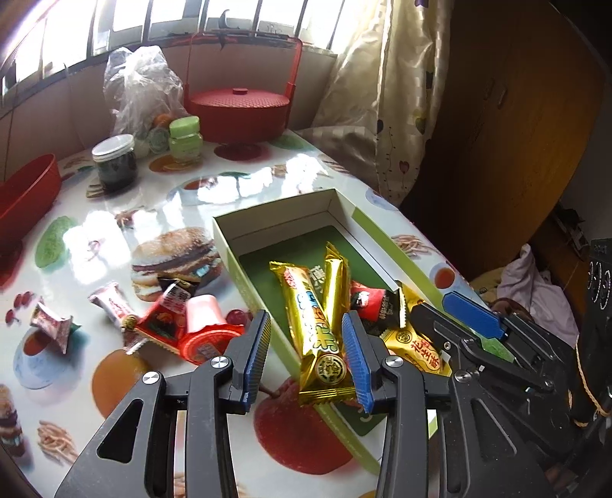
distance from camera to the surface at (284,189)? 309 mm
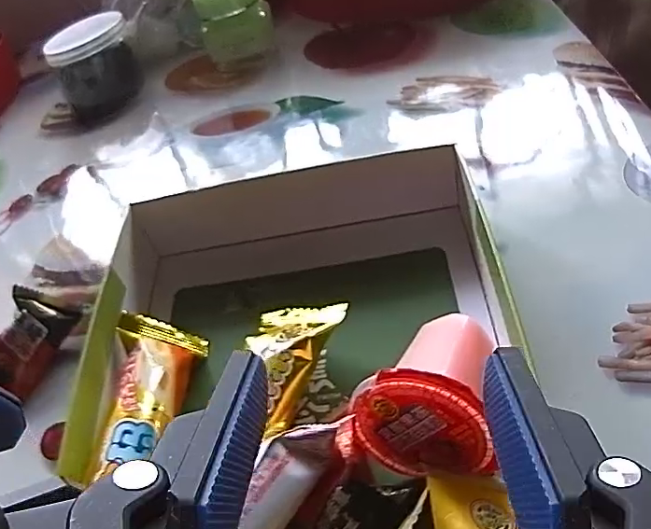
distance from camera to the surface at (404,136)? 301 mm
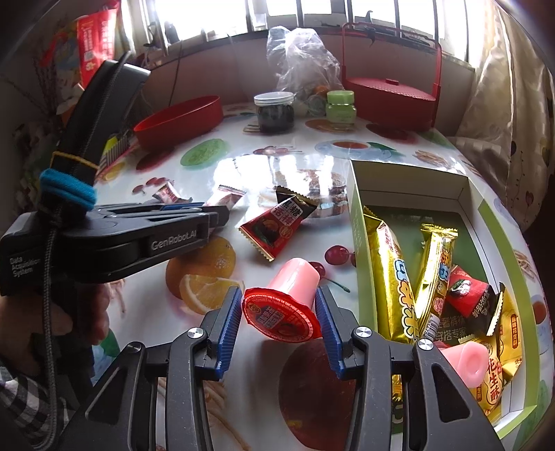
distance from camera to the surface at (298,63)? 318 mm
